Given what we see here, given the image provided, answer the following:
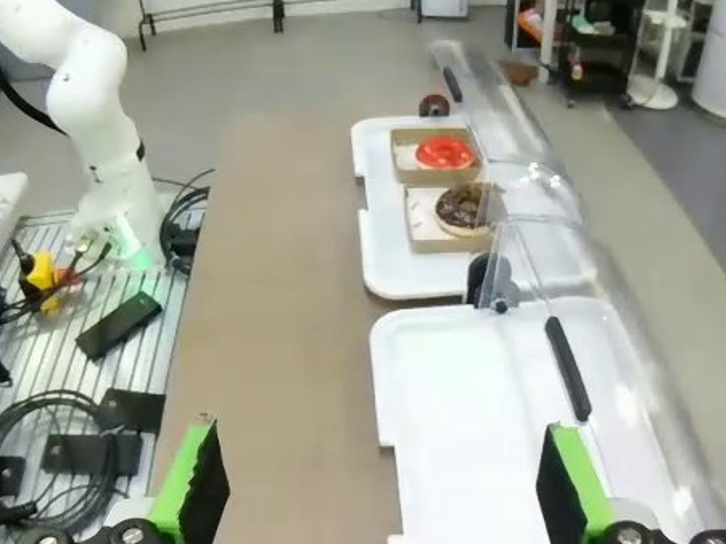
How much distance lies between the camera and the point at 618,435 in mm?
383

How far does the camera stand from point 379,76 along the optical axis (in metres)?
3.255

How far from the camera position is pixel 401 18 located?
157.38 inches

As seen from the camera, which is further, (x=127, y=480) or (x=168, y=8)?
(x=168, y=8)

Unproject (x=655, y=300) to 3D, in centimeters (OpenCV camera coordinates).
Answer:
(101.2, 9.5, 183.5)

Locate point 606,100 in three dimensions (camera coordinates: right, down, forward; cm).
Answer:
(135.5, -95.5, 295.5)

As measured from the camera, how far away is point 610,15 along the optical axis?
300.0 centimetres

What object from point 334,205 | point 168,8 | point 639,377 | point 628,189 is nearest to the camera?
point 639,377

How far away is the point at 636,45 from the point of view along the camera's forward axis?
9.683ft

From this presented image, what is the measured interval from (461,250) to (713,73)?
2.923 meters

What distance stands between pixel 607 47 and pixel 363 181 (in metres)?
2.744

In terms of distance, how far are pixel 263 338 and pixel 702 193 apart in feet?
7.577

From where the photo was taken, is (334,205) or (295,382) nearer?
(295,382)

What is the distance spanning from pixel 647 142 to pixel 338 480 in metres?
2.658

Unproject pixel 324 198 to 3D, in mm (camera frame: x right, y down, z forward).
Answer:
(-61, -115, 910)

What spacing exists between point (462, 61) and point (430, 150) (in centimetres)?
15.8

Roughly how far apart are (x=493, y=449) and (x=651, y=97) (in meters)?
3.027

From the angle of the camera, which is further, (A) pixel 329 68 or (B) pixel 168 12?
(B) pixel 168 12

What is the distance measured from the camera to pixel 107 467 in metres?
0.718

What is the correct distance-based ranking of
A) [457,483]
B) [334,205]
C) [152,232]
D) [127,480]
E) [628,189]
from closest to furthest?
[457,483], [127,480], [334,205], [152,232], [628,189]

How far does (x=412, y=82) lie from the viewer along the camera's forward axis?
10.415 feet

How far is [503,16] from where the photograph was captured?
4.019m

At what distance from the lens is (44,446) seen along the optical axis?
0.754m
